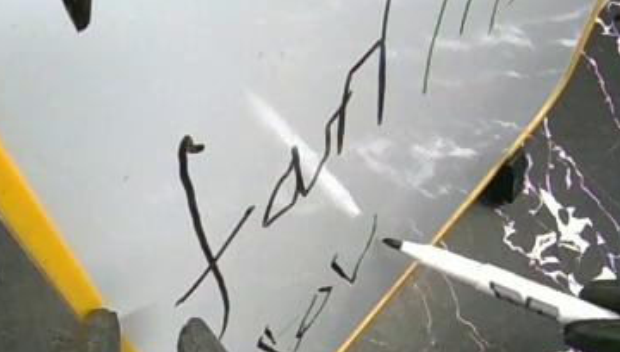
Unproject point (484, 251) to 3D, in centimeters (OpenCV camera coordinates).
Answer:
(9.0, 4.1, 41.9)

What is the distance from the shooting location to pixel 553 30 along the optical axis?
337mm

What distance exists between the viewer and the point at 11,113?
10.4 centimetres

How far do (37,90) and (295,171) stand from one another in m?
0.099

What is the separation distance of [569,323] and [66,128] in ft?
0.688

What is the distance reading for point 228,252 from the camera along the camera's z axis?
0.189 metres

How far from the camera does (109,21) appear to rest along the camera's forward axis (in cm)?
11.3

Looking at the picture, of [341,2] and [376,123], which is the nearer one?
[341,2]

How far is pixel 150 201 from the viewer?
0.147m

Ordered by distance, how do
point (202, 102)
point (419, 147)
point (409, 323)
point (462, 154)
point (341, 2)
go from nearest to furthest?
point (202, 102) → point (341, 2) → point (419, 147) → point (462, 154) → point (409, 323)

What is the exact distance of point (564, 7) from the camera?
0.330 m

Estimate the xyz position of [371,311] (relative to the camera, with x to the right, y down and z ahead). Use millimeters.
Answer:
(28, 65, 364)

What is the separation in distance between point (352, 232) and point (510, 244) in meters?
0.184

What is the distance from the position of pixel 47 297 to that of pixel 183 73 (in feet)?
0.829

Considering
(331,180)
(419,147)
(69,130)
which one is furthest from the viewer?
(419,147)

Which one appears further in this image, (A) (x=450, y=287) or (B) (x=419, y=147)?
(A) (x=450, y=287)

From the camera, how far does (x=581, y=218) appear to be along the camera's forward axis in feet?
1.445

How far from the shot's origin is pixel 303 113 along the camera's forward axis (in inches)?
7.26

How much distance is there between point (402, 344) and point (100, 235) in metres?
0.276

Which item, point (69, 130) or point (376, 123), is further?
point (376, 123)

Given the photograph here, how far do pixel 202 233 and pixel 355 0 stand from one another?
0.206 ft

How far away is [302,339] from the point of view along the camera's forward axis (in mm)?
288

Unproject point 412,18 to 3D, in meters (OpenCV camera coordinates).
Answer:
(0.025, -0.041, 0.207)
